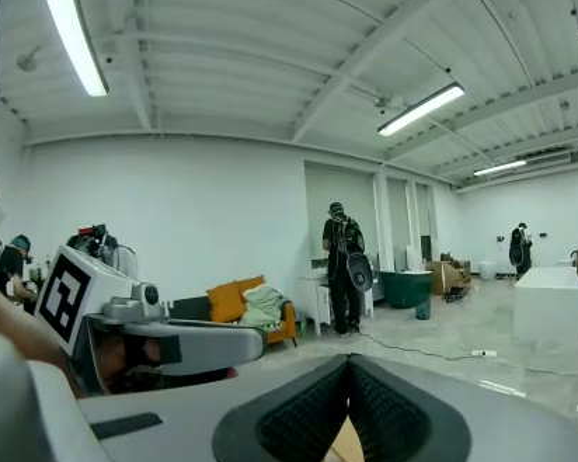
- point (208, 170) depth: 280.3 centimeters
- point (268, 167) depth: 305.7 centimeters
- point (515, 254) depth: 252.0 centimeters
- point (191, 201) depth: 270.2 centimeters
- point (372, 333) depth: 224.0 centimeters
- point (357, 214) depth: 357.1 centimeters
